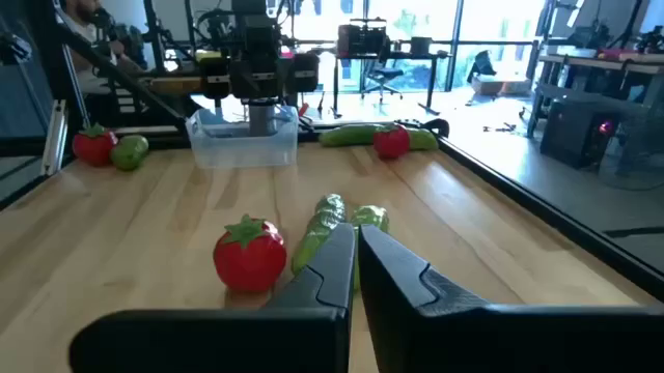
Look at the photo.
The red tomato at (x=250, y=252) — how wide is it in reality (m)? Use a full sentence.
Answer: To fit around the red tomato at (x=250, y=252), the fingers should spread 0.063 meters.
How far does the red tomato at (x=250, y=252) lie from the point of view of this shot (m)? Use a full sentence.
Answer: The distance between the camera and the red tomato at (x=250, y=252) comes out to 0.304 meters.
